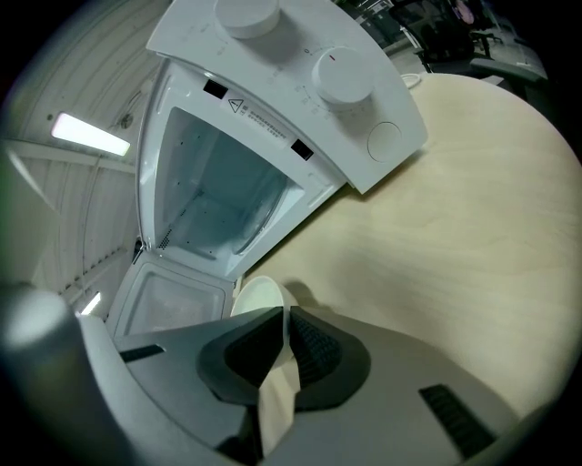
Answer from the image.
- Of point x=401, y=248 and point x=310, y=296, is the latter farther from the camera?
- yep
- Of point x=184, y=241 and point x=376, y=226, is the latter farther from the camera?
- nope
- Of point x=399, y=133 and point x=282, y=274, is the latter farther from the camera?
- yep
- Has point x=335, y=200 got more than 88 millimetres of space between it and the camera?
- yep
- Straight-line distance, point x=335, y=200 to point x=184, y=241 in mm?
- 346 millimetres
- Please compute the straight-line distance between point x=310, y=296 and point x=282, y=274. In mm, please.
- 74 millimetres
